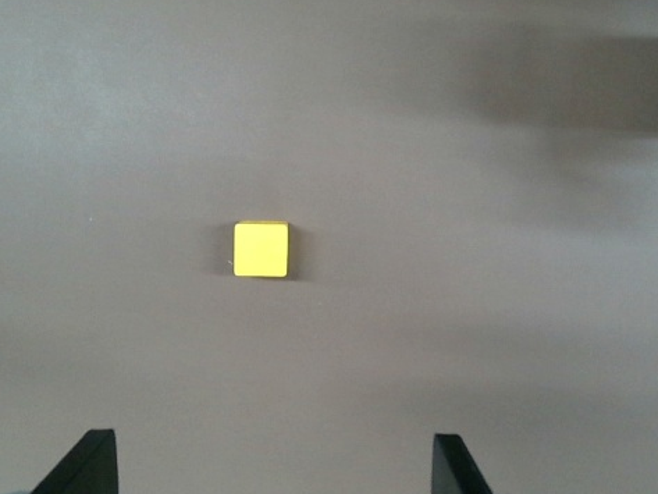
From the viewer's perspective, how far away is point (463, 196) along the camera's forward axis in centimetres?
55.0

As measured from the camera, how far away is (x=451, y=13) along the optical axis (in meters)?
0.531

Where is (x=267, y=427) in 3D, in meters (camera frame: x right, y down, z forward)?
(-0.066, 0.193, 0.570)

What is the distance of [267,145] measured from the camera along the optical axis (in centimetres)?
54.0

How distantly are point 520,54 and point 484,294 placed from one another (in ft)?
0.794

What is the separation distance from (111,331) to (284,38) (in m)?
0.348

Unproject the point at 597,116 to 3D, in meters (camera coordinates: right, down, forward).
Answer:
(0.269, -0.131, 0.545)

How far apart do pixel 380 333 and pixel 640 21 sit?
40.4 centimetres

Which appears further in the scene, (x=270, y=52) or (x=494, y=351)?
(x=494, y=351)

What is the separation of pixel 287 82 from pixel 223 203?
13.7 cm

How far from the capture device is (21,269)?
1.793ft

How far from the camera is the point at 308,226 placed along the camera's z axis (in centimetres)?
54.9

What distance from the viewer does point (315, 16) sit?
52.8 centimetres

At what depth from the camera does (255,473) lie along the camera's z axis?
575 millimetres

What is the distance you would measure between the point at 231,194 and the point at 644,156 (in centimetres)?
42.0

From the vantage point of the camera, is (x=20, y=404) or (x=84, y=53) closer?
(x=84, y=53)

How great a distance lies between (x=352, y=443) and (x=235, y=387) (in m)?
0.138

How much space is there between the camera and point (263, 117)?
53.7 cm

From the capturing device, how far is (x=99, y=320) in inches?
21.81

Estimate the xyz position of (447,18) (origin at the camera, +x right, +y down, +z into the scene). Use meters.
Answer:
(0.116, -0.224, 0.532)
